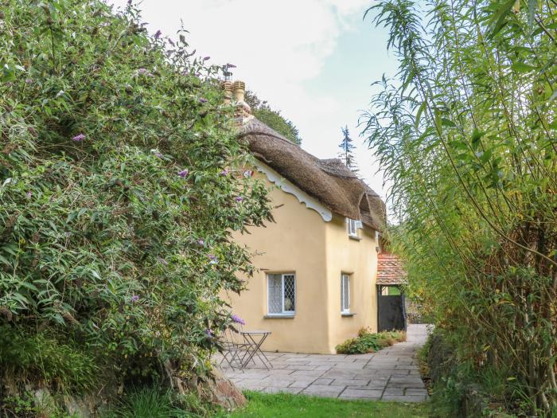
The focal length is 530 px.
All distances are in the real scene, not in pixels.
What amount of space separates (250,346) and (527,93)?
9.36 meters

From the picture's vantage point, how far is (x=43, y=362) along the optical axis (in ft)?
13.9

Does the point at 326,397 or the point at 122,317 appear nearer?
the point at 122,317

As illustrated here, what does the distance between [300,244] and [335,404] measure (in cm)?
704

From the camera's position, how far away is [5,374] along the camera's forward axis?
416cm

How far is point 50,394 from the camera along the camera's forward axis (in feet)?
14.4

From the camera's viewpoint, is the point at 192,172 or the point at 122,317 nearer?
the point at 122,317

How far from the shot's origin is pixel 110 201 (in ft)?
13.5

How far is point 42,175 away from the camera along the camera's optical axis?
3.96 meters

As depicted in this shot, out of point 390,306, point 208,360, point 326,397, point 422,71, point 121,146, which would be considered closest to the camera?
point 422,71

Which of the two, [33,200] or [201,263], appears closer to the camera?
[33,200]

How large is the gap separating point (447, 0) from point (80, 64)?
2972mm

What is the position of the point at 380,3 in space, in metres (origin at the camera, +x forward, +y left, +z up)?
(3.19, -0.62, 1.24)

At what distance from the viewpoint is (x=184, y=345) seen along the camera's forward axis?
4582 millimetres

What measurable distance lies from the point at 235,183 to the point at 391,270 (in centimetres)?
1428

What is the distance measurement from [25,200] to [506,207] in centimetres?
334

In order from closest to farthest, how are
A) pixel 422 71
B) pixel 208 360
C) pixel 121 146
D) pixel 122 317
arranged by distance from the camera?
pixel 422 71
pixel 122 317
pixel 121 146
pixel 208 360

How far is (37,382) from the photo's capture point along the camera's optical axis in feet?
14.2

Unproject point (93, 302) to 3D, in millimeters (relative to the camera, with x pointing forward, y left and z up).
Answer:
(4230, 1479, -744)

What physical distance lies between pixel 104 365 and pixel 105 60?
2.81m

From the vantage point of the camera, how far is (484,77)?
2838mm

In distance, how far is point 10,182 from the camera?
3.52m

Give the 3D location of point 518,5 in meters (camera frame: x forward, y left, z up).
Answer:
(2.42, -1.09, 0.93)
